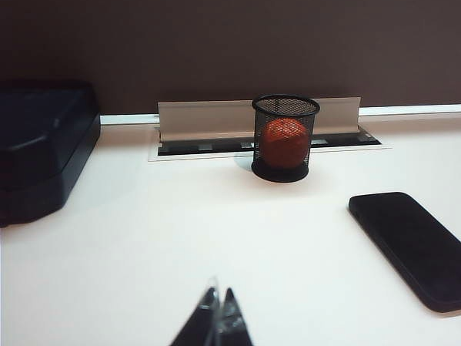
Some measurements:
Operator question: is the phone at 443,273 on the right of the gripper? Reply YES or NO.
YES.

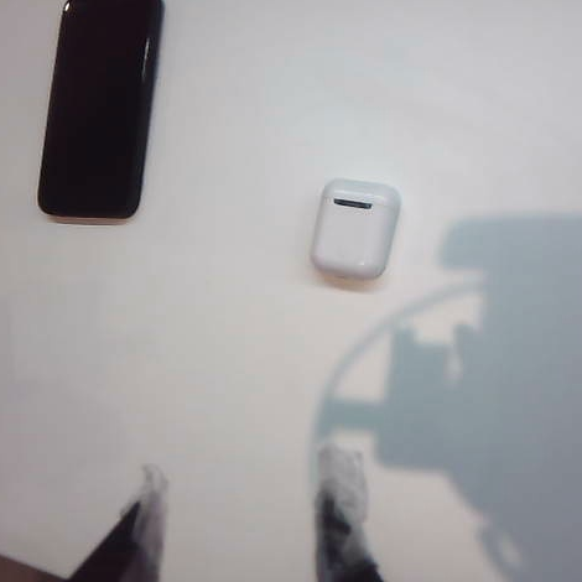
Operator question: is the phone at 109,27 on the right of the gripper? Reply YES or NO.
NO.

